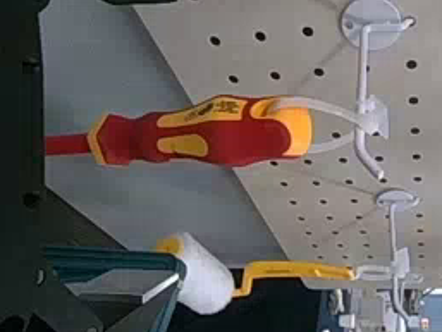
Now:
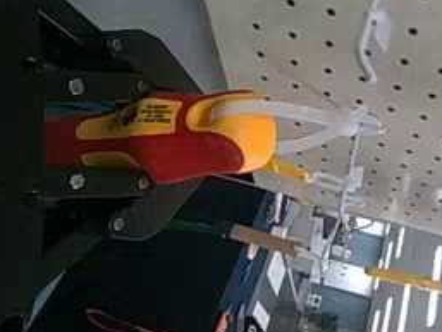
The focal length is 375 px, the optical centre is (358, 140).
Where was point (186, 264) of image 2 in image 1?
out of view
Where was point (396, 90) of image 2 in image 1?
[416, 159]
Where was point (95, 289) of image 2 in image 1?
out of view
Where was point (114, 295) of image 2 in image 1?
out of view
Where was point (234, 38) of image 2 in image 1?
hidden
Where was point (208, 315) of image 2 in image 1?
out of view
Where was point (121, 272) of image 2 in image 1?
out of view
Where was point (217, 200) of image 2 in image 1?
[276, 304]
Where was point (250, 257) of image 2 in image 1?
out of view
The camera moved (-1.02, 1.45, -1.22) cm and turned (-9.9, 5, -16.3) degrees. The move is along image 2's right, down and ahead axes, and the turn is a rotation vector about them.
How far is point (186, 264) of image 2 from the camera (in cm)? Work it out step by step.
In image 1: out of view, so can't triangulate
Depth ≈ 144.7 cm
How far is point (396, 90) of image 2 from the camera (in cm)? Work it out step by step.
In image 1: (416, 159)
Lens distortion: small
With the camera's turn undone = (416, 159) rotated by (9.9, -5, 16.3) degrees = (385, 106)
Parallax in y = 106 - 90 = 16 px
Pixels from centre = 106 - 140 = -34 px
Depth = (focal length × move down - pixels from centre × move ahead) / parallax = (375 × 1.45 - (-34) × (-1.22)) / 16 = (543.75 - 41.48) / 16 = 502.27 / 16 = 31.4 cm
